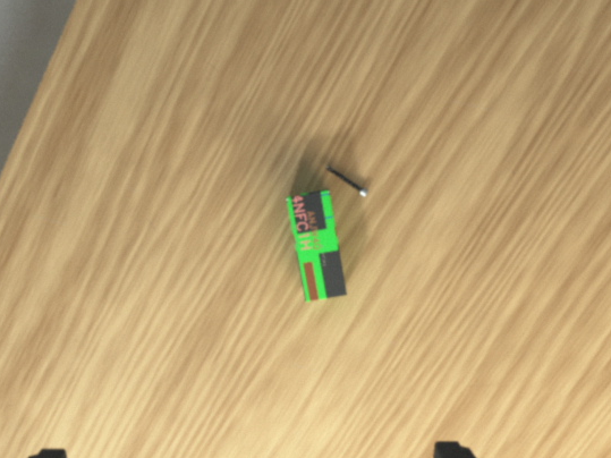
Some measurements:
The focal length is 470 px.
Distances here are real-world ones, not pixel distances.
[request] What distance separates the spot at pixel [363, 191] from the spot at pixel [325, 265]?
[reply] ~5.8 cm
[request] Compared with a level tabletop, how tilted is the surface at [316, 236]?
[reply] ~0°
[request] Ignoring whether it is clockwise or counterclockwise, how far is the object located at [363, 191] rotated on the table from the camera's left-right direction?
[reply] ~33°
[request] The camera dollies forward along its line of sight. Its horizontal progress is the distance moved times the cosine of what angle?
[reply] ~84°
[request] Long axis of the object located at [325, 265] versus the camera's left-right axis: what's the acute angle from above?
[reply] ~80°
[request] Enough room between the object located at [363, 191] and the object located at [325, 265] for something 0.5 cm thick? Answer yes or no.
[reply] yes
